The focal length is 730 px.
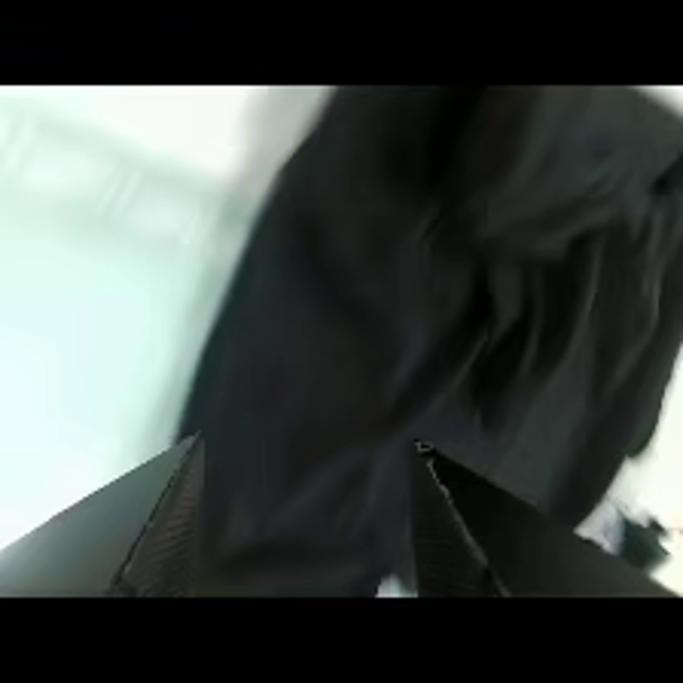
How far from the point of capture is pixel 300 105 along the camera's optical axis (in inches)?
10.48

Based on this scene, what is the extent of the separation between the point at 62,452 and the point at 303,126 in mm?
145

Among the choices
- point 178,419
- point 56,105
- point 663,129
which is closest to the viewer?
point 56,105

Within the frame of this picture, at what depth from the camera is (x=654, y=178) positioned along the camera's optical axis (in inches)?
19.91

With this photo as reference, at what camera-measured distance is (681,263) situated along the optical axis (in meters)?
0.582

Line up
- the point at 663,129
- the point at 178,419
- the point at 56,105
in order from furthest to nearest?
the point at 663,129 > the point at 178,419 > the point at 56,105

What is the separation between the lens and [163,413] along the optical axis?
0.277m

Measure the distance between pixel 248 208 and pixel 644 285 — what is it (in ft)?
1.306

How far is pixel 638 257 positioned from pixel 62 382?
1.453 feet

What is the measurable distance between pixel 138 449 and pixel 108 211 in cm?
9.3

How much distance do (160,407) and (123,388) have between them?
0.79 inches

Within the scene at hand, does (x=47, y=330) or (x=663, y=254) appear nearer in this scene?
(x=47, y=330)

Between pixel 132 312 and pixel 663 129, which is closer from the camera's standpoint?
pixel 132 312

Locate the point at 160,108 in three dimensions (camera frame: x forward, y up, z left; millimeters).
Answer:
(226, 76, 49)

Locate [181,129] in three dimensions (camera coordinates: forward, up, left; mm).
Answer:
(235, 72, 44)

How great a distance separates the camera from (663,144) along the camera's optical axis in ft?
1.614

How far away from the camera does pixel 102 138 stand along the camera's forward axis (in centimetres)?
21.8

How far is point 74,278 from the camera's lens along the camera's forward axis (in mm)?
229

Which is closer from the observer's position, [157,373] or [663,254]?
[157,373]

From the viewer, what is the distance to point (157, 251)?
24.6 centimetres

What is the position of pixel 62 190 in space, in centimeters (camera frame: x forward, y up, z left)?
(21.6, 4.8, 7.5)

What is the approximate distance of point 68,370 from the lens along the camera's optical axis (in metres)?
0.240
